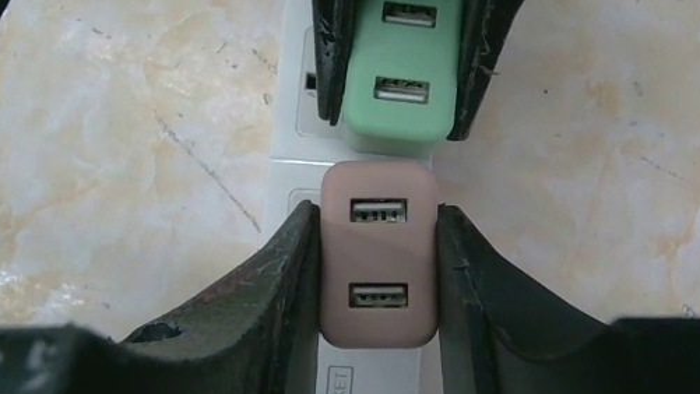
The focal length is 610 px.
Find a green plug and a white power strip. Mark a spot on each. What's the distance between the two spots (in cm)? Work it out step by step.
Green plug: at (404, 59), depth ≈ 13.8 cm
White power strip: at (366, 377), depth ≈ 4.5 cm
Difference across the image ≈ 3.6 cm
Depth difference = 13.8 − 4.5 = 9.3 cm
Straight-line distance = √(difference across the image² + depth difference²) = √(3.6² + 9.3²) = 10.0 cm
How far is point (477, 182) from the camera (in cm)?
21.8
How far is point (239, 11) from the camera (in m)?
0.214
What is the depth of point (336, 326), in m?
0.078
